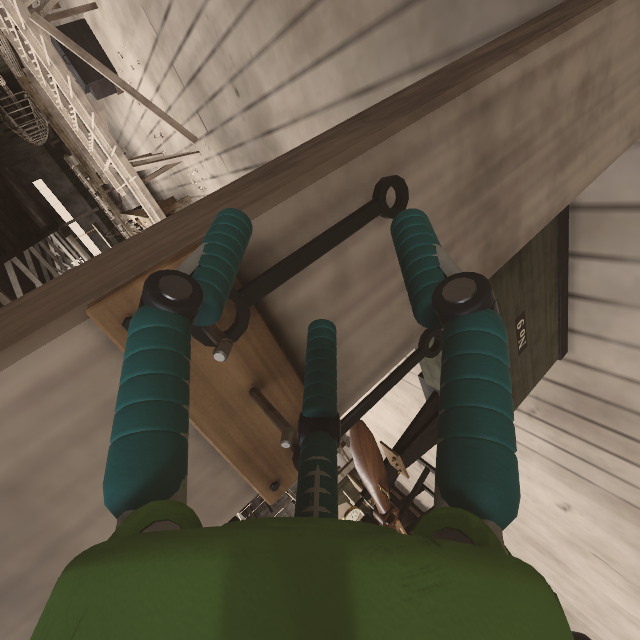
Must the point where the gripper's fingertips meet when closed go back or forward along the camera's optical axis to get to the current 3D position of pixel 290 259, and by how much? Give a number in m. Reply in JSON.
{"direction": "forward", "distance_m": 0.101}

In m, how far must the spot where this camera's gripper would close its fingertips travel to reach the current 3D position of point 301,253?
0.11

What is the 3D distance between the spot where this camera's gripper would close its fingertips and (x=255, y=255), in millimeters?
144

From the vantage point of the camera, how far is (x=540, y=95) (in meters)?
0.41

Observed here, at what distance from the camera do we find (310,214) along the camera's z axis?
0.906 ft

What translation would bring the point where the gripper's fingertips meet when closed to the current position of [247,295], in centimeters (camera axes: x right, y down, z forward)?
(-4.8, -0.1, 9.0)

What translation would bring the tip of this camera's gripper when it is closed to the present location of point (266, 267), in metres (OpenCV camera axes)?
(-0.043, -0.027, 0.138)

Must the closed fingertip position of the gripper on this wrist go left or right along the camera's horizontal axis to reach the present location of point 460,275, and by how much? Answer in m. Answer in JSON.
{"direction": "right", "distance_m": 0.035}

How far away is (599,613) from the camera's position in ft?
10.51

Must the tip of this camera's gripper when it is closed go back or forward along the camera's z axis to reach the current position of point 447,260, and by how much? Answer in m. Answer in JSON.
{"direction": "back", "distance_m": 0.036}

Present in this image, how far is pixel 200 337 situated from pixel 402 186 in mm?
193

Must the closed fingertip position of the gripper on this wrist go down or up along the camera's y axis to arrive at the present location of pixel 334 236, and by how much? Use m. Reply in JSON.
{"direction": "up", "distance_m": 0.046}

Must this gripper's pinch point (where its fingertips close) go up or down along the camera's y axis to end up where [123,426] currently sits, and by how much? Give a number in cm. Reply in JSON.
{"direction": "down", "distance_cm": 3.5}

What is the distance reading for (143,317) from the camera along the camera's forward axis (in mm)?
75

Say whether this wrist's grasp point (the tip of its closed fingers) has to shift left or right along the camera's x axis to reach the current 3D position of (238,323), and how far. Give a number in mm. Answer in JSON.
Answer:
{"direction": "left", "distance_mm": 55}

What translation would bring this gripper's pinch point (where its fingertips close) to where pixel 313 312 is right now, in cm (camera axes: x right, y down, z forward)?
(-0.6, 0.8, 17.5)

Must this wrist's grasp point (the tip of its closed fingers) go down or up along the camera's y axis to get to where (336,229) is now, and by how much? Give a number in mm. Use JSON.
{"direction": "up", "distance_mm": 51}

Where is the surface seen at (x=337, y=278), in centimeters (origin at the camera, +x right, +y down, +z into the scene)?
(1.6, -3.9, 30.9)
